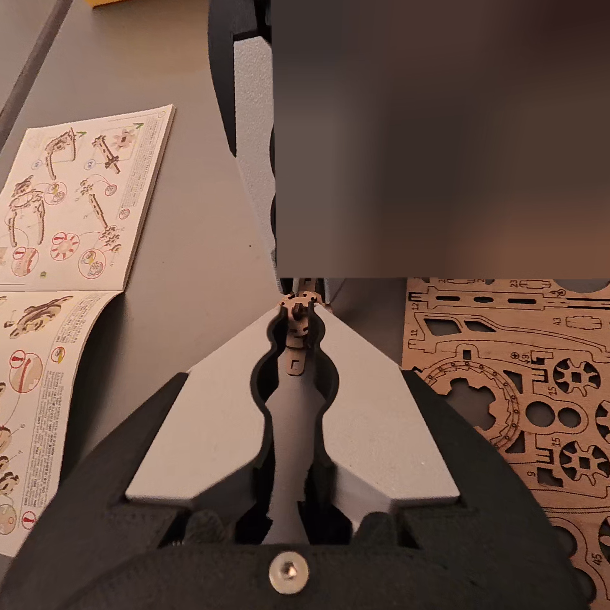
- the open paper instruction booklet at (x=28, y=328) camera depth: 19 centimeters
- viewer distance to the point at (x=149, y=210): 23 centimeters
- range to the point at (x=346, y=444): 7 centimeters
- lens-to-point at (x=346, y=382) distance: 9 centimeters
- sensor-to-point at (x=89, y=382) distance: 19 centimeters
- the open paper instruction booklet at (x=28, y=328) distance from the point at (x=346, y=382): 20 centimeters
- Distance (the point at (x=89, y=382), the point at (x=530, y=384)): 22 centimeters
- camera range to the point at (x=254, y=389): 9 centimeters
